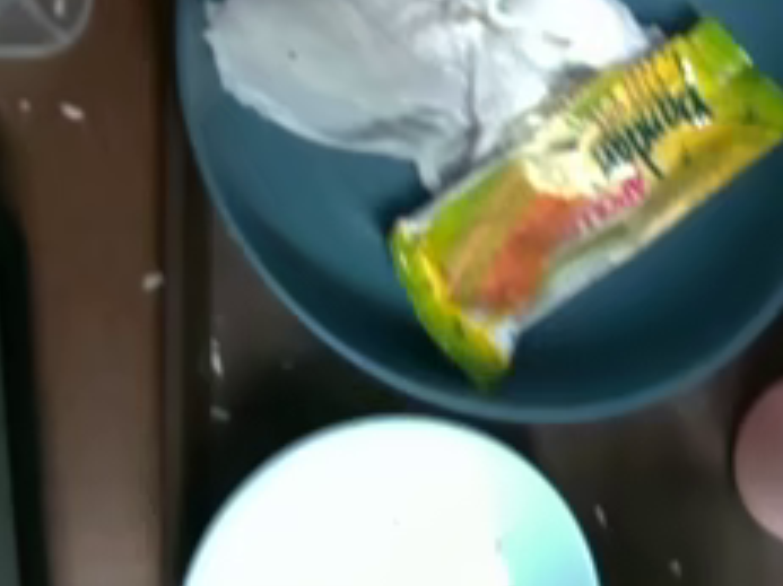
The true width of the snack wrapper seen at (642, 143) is 51mm.
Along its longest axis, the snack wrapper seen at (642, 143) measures 131mm.
